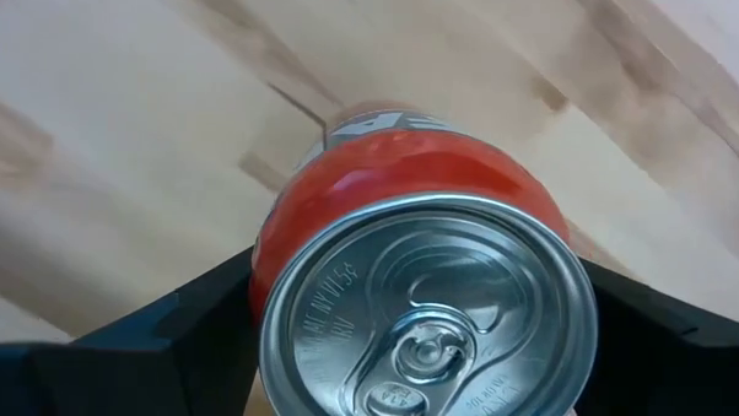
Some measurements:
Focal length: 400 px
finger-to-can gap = 1.4 inches
